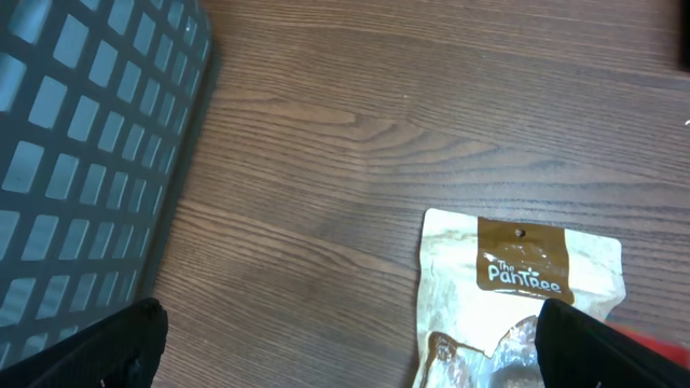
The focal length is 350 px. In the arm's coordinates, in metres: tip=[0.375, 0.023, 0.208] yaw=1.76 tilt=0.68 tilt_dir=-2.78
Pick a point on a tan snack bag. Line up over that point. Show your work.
Tan snack bag: at (499, 264)
Going straight down, the gripper lands at: (379, 286)
Error right in the picture ≈ 0.097 m
Error up in the picture ≈ 0.018 m
Picture right, in the arm's axes = (cos(yaw), sin(yaw)) = (cos(1.76), sin(1.76)) = (-0.188, 0.982)
Picture up, in the arm's axes = (-sin(yaw), cos(yaw)) = (-0.982, -0.188)
Move = error right × picture right + error up × picture up = 0.097 × (-0.188, 0.982) + 0.018 × (-0.982, -0.188) = (-0.036, 0.092) m
Target = tip + move = (0.375, 0.023) + (-0.036, 0.092) = (0.339, 0.115) m
Length of the move = √((-0.036)² + 0.092²) = 0.099 m
Lined up before the move (within 0.02 m)? 0.099 ≥ 0.02, so no
